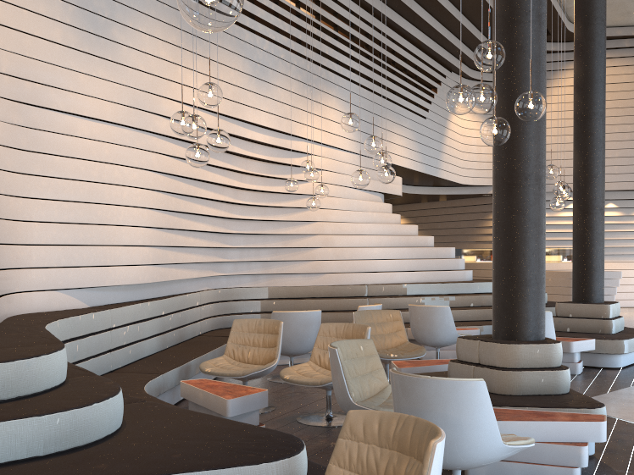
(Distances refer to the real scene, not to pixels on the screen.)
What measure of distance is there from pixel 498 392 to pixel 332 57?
6821mm

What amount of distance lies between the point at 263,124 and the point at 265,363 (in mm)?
3471

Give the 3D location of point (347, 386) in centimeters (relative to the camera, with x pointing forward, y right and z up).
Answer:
(463, 19, -93)

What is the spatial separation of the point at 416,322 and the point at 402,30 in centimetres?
665

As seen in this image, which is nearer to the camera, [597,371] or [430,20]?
[597,371]

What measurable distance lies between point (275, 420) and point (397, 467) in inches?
138

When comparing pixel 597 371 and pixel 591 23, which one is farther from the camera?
pixel 591 23

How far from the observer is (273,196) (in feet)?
32.3

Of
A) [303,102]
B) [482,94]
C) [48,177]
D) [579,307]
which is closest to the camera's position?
[482,94]

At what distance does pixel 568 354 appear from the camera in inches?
326

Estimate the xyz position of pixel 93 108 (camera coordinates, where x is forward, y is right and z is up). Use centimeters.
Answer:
(636, -190, 109)

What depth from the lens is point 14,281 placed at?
17.9 feet

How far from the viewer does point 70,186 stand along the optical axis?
611 centimetres

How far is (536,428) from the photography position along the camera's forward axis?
432 centimetres

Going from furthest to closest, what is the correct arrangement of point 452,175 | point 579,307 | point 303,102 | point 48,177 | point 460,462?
point 452,175, point 303,102, point 579,307, point 48,177, point 460,462

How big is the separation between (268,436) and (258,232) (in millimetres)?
6719

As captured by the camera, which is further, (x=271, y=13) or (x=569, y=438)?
(x=271, y=13)

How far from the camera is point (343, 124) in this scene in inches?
252

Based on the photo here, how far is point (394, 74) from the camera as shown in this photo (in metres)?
13.3

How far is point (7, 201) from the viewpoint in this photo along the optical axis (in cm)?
541

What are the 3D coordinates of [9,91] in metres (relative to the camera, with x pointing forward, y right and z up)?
(5.57, -2.29, 1.09)

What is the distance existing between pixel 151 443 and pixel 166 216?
182 inches

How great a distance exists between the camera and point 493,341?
532 centimetres
